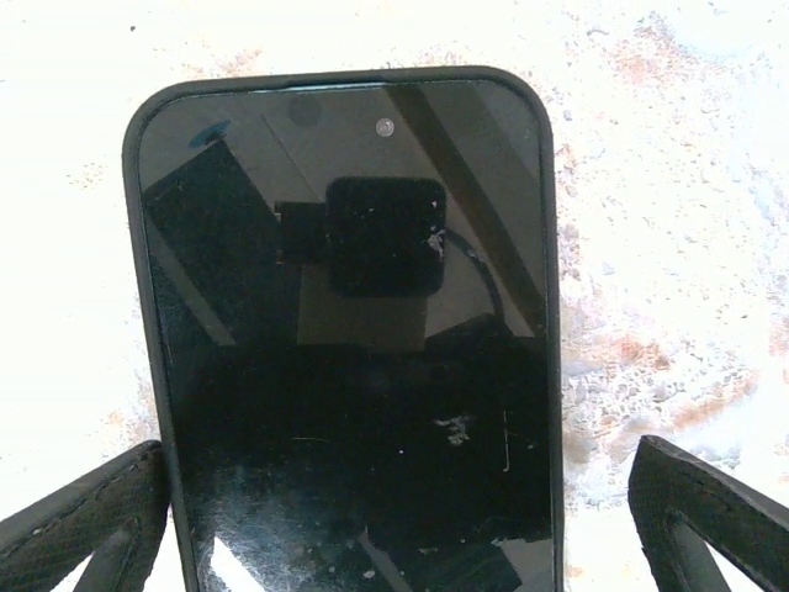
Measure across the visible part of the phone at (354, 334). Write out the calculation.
Physical size ≈ 7.5 cm
Endpoints: (148, 342), (557, 327)
Apparent size = √((557 - 148)² + (342 - 327)²) = 409 px
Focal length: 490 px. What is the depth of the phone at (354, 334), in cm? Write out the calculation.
Depth = focal length × physical size / apparent size = 490 × 7.5 / 409 = 9.0 cm
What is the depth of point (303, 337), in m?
0.087
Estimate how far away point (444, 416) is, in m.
0.091
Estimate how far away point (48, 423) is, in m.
0.095
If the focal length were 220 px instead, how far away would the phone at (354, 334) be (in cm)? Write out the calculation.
Depth = focal length × physical size / apparent size = 220 × 7.5 / 409 = 4.0 cm
